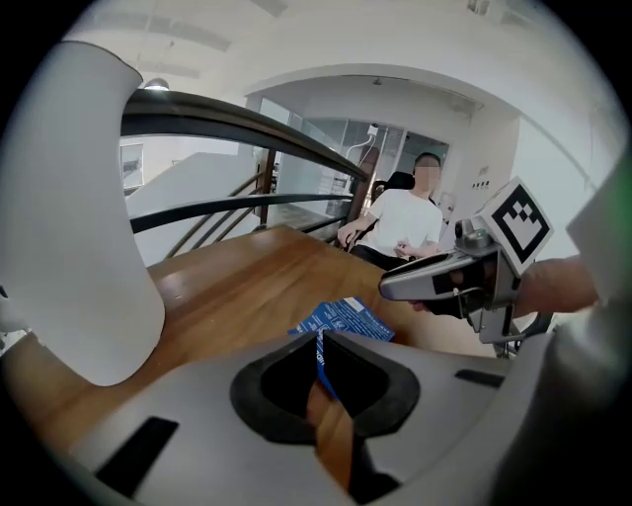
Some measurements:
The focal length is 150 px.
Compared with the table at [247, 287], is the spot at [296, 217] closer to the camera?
no
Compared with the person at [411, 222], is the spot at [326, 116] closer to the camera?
no
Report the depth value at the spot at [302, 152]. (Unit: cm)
about 47.8 centimetres
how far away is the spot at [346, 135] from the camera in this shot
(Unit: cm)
about 286.3 centimetres
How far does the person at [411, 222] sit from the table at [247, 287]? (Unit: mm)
about 975 millimetres
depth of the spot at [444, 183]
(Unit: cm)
about 208.6 centimetres
